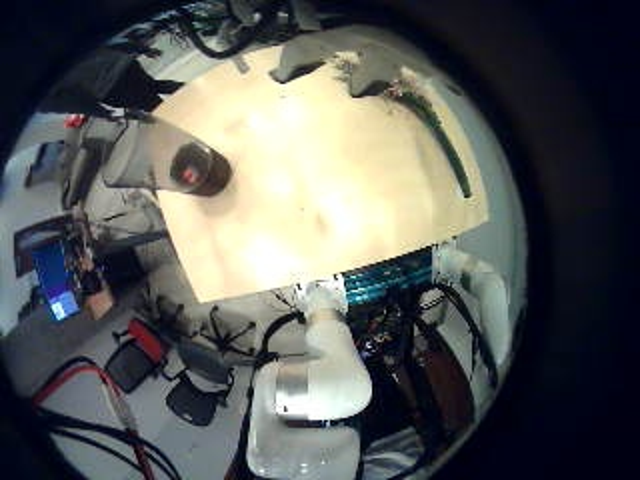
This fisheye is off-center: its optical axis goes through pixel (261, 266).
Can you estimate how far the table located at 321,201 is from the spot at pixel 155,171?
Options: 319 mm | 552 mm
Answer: 319 mm
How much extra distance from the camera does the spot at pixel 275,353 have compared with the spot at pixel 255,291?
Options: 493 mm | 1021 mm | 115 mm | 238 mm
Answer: 1021 mm
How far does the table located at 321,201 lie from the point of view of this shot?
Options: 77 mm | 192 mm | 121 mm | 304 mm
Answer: 304 mm
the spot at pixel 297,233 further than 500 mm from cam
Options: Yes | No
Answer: No
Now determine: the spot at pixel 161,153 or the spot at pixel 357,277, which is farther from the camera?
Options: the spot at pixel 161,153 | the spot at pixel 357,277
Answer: the spot at pixel 357,277
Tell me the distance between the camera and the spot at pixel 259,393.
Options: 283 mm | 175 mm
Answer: 175 mm
